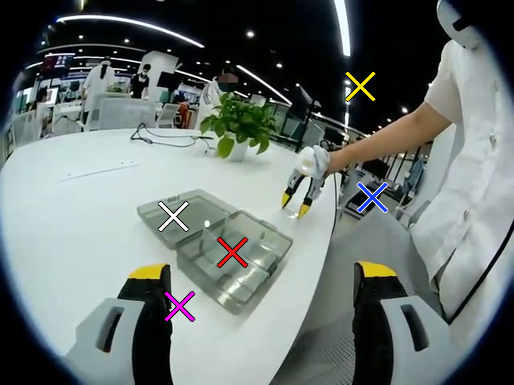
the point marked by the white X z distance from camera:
26.8 centimetres
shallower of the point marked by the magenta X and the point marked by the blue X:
The point marked by the magenta X
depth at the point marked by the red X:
27.2 centimetres
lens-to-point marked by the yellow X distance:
304.5 centimetres
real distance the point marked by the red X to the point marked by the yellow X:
460.5 centimetres
